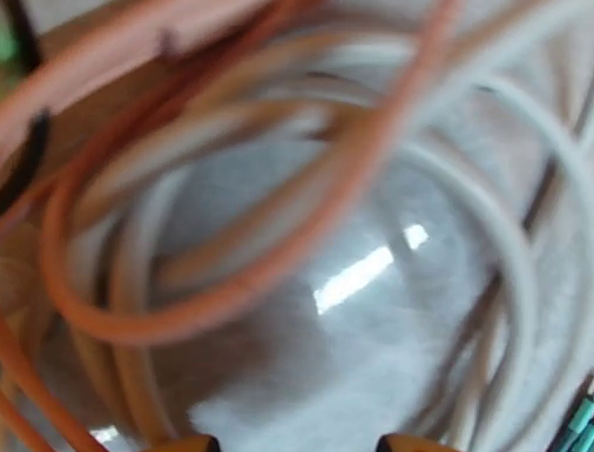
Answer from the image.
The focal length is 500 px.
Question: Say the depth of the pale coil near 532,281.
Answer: 11.4 cm

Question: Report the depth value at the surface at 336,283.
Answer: 11.1 cm

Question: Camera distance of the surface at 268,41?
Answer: 8.4 cm

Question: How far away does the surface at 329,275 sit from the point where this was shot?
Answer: 11.0 cm

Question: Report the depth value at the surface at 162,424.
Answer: 9.5 cm

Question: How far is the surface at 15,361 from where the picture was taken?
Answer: 7.6 cm

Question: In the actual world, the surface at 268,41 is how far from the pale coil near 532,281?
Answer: 8.5 cm

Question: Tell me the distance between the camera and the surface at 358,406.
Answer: 12.1 cm

